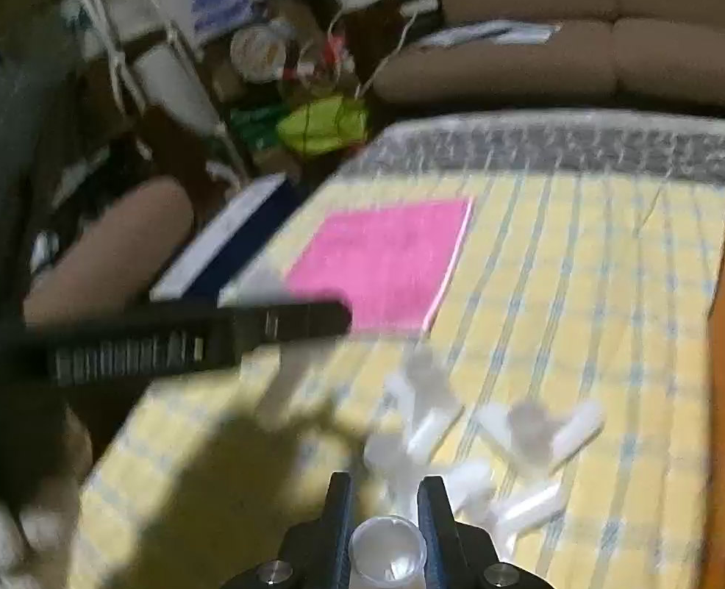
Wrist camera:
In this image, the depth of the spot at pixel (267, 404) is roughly 29.7 centimetres.
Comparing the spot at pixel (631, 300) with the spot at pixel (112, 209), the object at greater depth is the spot at pixel (112, 209).
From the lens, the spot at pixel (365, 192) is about 49.7 centimetres away.
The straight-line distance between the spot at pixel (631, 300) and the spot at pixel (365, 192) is 31.6 centimetres.
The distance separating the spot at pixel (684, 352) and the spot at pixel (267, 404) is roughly 27.1 centimetres.
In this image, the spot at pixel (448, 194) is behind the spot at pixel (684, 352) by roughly 21.8 centimetres.
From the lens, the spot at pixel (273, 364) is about 32.7 centimetres away.
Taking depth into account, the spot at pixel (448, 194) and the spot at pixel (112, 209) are 74.8 centimetres apart.
